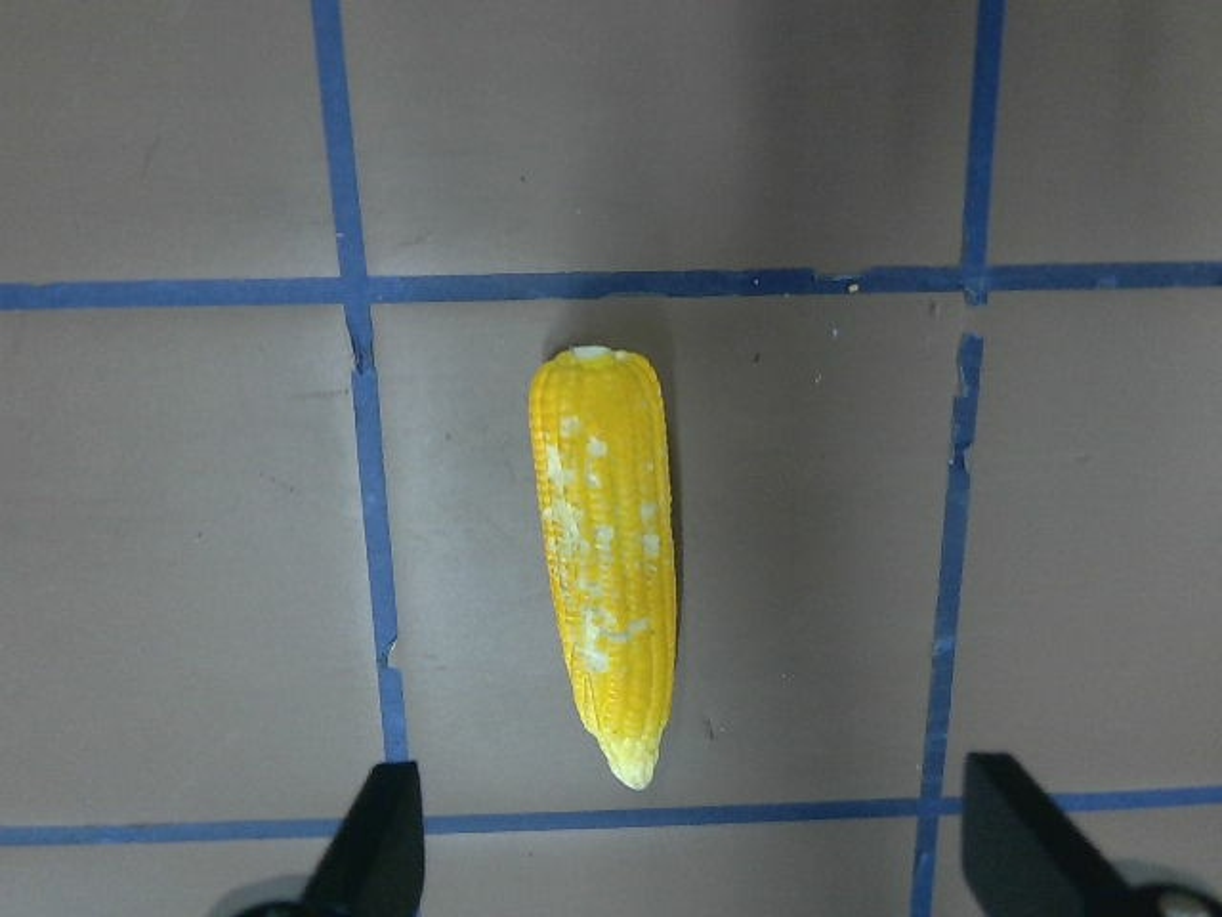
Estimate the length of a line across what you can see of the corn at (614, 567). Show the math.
Physical size ≈ 4.6 cm
Opposite edges: (551, 573), (673, 562)
Size in the image = √((673 - 551)² + (573 - 562)²) = 122 px
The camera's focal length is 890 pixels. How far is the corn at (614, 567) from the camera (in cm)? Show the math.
Depth = focal length × physical size / size in the image = 890 × 4.6 / 122 = 33.6 cm
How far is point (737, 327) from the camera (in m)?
0.35
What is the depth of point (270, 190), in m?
0.33
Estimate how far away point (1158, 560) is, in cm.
38.2
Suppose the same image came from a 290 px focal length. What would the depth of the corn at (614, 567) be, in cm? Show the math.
Depth = focal length × physical size / size in the image = 290 × 4.6 / 122 = 10.9 cm
